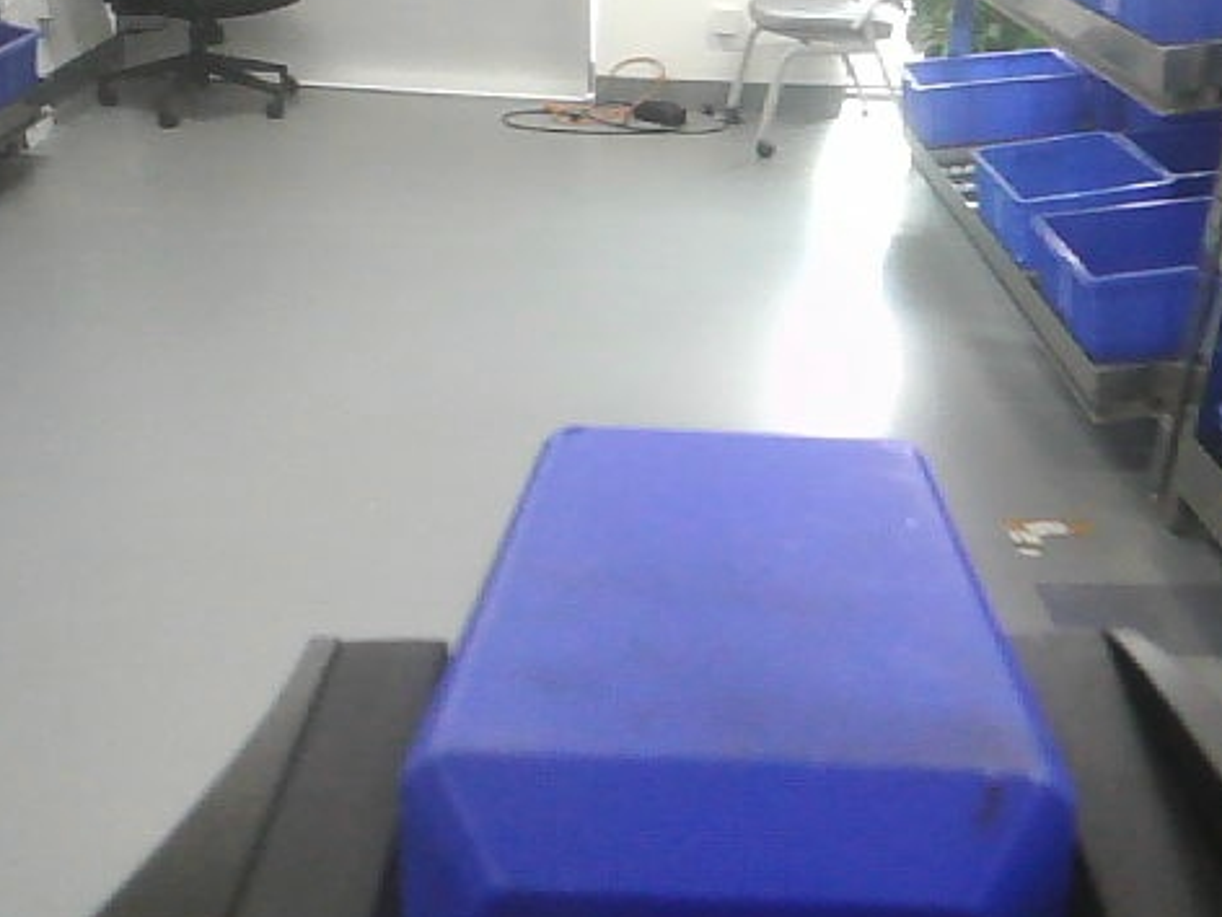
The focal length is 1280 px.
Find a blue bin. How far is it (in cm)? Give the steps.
Location: (713, 801)
Endpoints: (420, 733), (1047, 733)
Apparent size = 1047 - 420 = 627 px
Real size ≈ 3.8 cm
Depth = focal length * real size / apparent size = 1280 * 3.8 / 627 = 7.8 cm
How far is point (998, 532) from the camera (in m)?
2.028
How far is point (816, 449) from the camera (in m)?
0.114
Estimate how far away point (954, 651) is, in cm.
8.5
